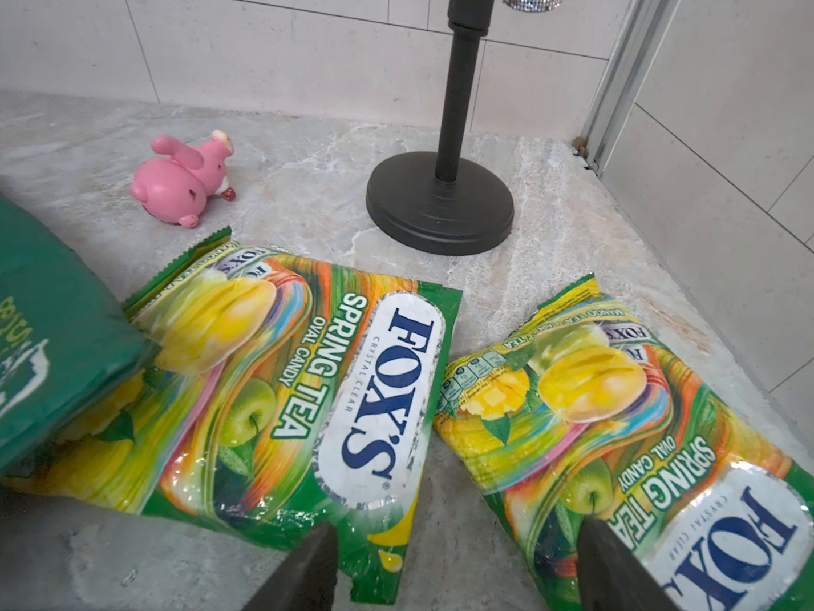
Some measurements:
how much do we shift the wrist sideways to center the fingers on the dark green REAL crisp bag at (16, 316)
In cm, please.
17.2 centimeters left.
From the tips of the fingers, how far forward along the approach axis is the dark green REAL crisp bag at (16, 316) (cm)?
About 7.8 centimeters.
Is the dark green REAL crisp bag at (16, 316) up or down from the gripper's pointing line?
Up.
